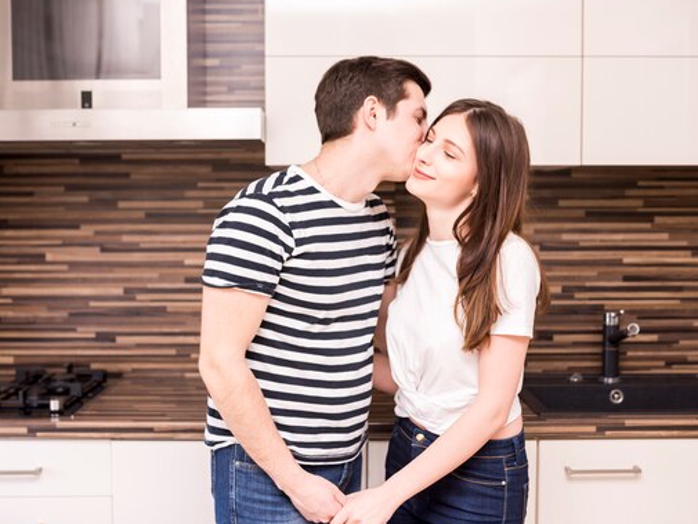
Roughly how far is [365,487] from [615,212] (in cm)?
121

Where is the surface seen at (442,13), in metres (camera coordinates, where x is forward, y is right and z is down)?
(2.13, 0.25, -0.66)

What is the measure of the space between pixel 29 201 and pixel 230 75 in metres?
0.74

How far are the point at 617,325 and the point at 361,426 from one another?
1.20 meters

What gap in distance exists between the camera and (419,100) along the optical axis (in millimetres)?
1528

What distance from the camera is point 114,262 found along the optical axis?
2520 millimetres

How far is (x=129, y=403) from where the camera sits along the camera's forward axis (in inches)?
84.8

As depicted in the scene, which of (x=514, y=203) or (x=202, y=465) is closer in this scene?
(x=514, y=203)

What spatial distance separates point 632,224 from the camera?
2.56m

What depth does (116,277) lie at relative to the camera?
2.52 m

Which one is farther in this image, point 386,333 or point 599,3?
point 599,3

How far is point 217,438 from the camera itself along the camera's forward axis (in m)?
1.48

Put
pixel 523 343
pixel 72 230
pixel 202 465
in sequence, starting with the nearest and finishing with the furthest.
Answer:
pixel 523 343 < pixel 202 465 < pixel 72 230

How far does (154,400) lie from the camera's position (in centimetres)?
220

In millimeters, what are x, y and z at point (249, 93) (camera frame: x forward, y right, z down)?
(2467, -305, -517)

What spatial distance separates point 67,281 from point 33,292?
111 mm

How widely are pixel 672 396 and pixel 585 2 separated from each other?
1210 millimetres

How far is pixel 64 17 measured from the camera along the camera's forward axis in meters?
2.18

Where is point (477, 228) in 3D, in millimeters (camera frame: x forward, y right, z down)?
(1451, 231, -60)

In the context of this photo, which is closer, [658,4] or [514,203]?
[514,203]

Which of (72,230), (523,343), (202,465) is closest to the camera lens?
(523,343)

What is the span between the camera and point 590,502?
2019 mm

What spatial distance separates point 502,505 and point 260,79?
4.98ft
